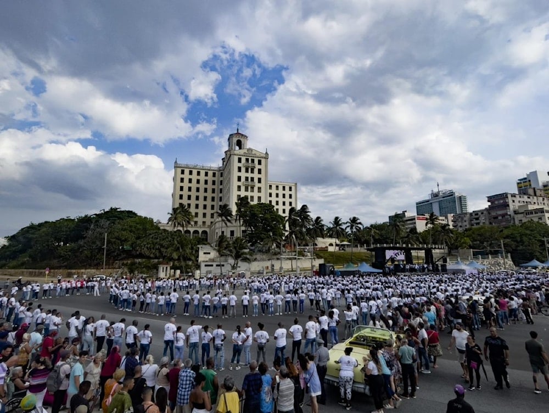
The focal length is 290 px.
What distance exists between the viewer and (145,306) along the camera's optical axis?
21.4 metres

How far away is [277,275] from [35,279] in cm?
3987

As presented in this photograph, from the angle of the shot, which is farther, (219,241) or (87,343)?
(219,241)

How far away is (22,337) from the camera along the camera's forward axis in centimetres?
1049

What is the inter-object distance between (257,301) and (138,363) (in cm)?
1145

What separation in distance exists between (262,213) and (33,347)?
61035 millimetres

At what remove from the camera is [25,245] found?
7244 centimetres

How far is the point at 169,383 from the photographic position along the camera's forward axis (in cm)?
650

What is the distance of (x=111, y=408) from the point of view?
205 inches

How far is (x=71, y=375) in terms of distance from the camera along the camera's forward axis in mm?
6566

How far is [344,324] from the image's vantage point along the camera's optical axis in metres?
16.1

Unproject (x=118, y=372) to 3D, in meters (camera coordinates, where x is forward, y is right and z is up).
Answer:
(6.01, -3.19, -3.38)

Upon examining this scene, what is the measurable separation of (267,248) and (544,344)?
56439 millimetres

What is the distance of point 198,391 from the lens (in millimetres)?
5402

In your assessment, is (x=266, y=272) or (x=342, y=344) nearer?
(x=342, y=344)

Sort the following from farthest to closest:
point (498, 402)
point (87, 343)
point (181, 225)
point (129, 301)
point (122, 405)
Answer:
point (181, 225)
point (129, 301)
point (87, 343)
point (498, 402)
point (122, 405)

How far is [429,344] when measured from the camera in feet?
30.9

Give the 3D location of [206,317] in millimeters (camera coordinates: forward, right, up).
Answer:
(18672, -4335, -7016)

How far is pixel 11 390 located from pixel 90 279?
3244 cm

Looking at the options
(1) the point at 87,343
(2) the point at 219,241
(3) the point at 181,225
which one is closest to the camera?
(1) the point at 87,343

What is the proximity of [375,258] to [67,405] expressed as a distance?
41833 millimetres

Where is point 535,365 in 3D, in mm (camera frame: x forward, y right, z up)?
(7859, 6954, -4243)

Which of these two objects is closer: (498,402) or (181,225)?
(498,402)
